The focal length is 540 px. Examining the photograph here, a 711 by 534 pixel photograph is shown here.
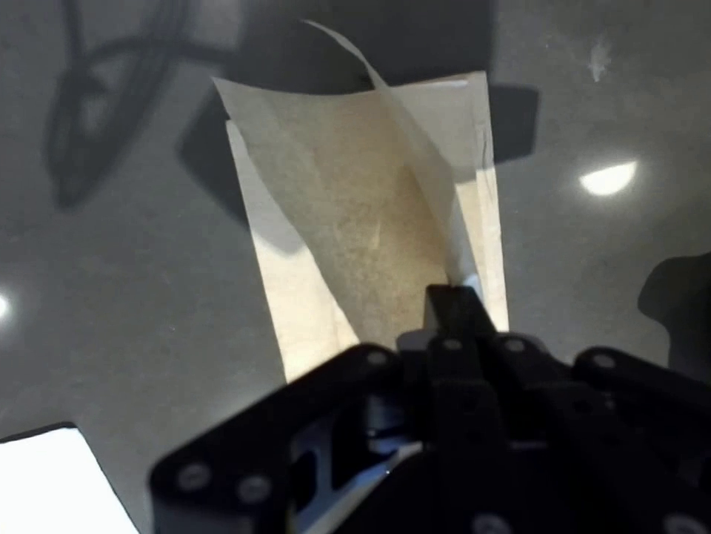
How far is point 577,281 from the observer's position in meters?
0.30

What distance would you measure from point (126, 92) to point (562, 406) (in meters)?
0.26

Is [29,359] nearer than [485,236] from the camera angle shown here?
No

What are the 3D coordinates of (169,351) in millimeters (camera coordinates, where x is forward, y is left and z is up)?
(319, 109, -50)

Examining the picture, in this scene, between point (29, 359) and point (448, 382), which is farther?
point (29, 359)

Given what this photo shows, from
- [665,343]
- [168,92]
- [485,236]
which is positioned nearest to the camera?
[168,92]

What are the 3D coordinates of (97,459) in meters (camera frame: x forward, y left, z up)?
(0.343, 0.163, -0.121)

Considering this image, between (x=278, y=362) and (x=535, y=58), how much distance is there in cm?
21.4

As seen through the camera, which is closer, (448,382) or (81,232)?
(448,382)

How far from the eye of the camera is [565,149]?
0.28m

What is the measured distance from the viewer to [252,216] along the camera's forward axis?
292 millimetres

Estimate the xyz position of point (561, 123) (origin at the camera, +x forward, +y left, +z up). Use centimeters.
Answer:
(27.4, -10.3, 7.2)

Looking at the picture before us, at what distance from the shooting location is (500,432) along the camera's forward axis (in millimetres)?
90

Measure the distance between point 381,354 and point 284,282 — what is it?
0.19 metres

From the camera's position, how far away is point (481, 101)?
27.0 centimetres

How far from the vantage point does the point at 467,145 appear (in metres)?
0.28

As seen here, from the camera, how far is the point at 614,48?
0.26 metres

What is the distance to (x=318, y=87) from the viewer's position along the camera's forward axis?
26.9 cm

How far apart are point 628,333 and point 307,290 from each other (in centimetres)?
18.6

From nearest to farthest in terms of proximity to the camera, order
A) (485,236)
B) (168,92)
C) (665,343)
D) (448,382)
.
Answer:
(448,382)
(168,92)
(485,236)
(665,343)

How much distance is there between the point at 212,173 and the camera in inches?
11.19

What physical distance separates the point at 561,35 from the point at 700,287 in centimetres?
16.0

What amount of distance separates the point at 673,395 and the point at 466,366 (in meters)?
0.04
